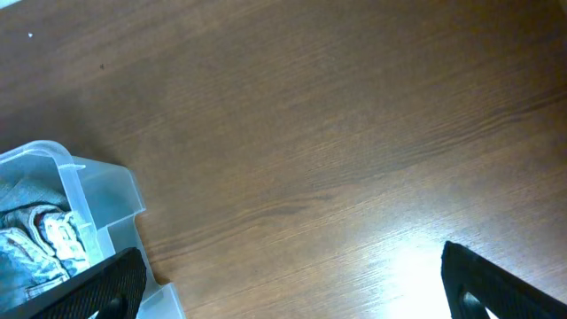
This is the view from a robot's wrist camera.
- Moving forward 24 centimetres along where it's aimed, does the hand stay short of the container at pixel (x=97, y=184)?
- no
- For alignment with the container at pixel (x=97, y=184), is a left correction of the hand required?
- yes
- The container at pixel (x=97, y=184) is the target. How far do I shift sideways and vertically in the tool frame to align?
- 18.8 centimetres to the left and 7.4 centimetres down
